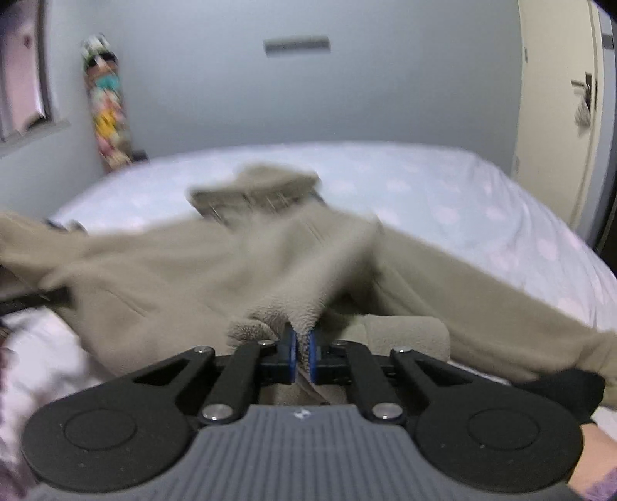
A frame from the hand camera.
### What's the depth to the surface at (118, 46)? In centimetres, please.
134.1 cm, roughly.

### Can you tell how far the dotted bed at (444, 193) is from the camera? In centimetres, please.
Depth: 63.0 cm.

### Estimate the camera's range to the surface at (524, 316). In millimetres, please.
Approximately 303 mm.

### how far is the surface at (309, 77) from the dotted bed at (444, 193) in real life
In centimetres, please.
Just about 144.0 cm.

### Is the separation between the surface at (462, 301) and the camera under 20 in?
Yes.

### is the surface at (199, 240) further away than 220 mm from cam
Yes.

